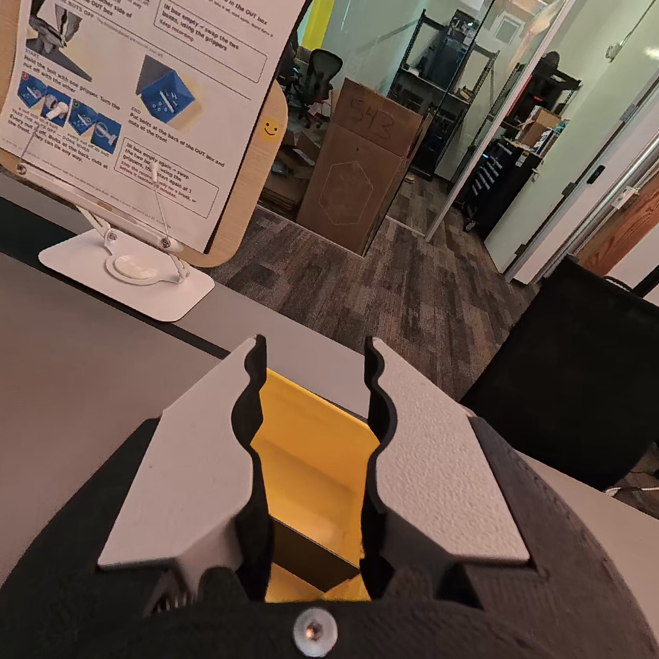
the point at (555, 192) behind the point at (410, 536) (depth)	382.6 cm.
distance camera to the point at (385, 362)	11.3 cm.
lens-to-point at (476, 543) distance	6.1 cm.
depth to the point at (536, 395)	83.4 cm.
range to the point at (262, 528)	7.4 cm.
the point at (119, 536) distance from viewpoint	6.1 cm.
